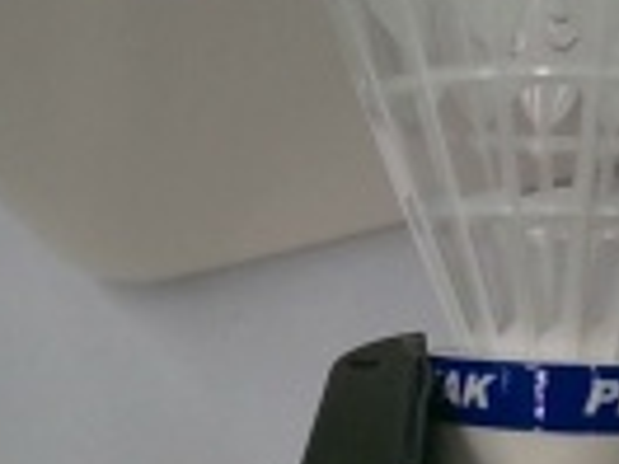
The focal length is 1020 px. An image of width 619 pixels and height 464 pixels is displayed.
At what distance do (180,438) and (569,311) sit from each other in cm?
20.9

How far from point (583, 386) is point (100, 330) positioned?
22.7 centimetres

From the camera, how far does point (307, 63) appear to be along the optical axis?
20.3 centimetres

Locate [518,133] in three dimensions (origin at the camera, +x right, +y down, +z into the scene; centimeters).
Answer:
(1.7, -0.8, 8.4)

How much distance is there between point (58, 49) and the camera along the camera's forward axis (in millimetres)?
184

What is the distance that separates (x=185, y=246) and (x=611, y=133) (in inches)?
7.97

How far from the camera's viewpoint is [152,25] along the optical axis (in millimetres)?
183

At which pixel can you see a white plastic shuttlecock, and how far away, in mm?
(560, 203), 85 mm

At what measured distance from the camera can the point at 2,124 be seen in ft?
0.68

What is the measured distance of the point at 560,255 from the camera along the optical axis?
87 millimetres

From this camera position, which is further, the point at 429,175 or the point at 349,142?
the point at 349,142

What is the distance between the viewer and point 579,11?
0.08 metres

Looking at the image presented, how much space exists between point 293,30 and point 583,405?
11.9 cm

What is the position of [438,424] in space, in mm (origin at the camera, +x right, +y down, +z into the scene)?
(12, 18, 94)

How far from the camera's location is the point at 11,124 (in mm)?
206

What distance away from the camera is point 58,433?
11.31 inches
